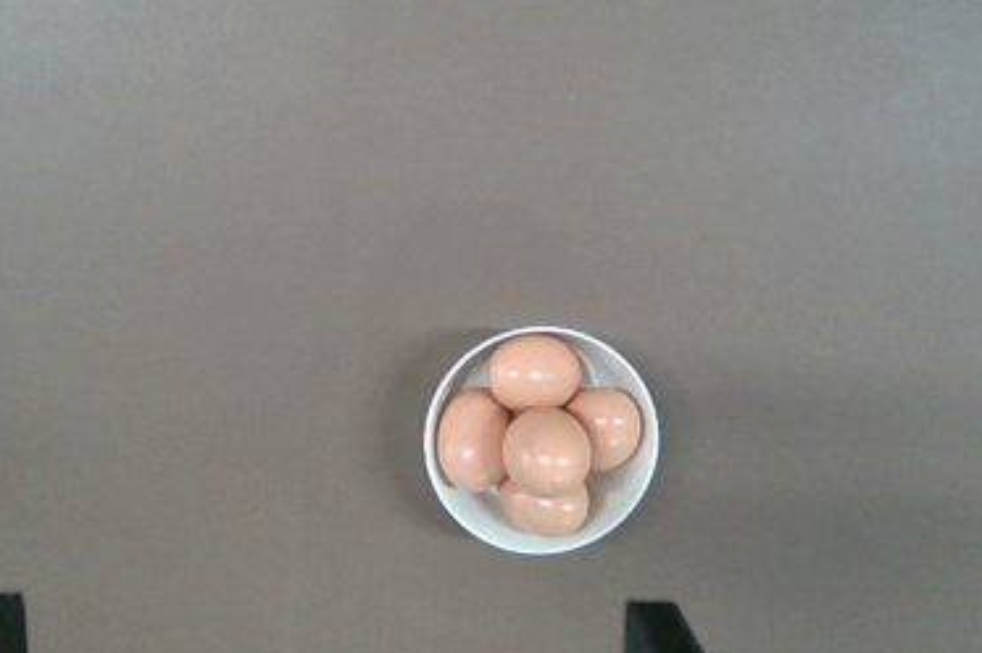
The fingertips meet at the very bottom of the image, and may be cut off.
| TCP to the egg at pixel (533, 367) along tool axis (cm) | 34.3 |
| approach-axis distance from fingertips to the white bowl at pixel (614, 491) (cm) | 35.2 |
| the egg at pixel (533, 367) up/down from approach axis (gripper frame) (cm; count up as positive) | -3.8 |
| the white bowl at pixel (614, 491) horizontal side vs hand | right |
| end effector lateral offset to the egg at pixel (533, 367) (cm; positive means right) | 8.0 |
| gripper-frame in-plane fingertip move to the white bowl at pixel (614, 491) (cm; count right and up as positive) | 12.4, -10.6 |
